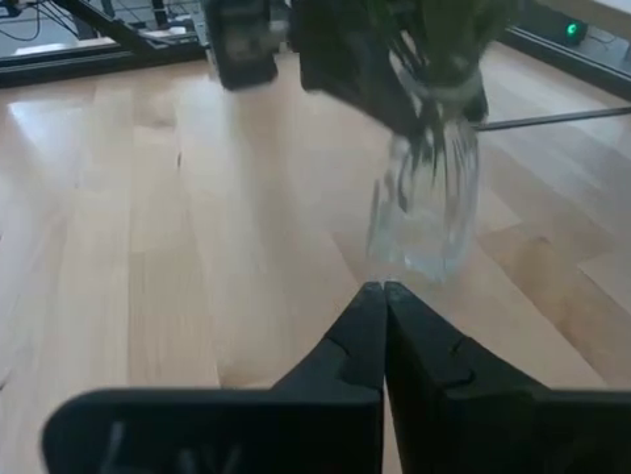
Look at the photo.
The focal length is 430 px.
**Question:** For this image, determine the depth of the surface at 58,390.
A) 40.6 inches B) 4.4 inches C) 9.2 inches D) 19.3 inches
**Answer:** C

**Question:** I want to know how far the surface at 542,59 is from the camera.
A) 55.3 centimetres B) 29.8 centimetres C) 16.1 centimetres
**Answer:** A

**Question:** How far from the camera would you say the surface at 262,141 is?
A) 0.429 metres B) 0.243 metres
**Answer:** A

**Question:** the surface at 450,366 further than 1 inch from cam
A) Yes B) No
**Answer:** A

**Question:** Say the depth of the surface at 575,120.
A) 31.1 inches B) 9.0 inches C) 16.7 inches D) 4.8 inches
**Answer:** C

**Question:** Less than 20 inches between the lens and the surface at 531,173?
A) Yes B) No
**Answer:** A

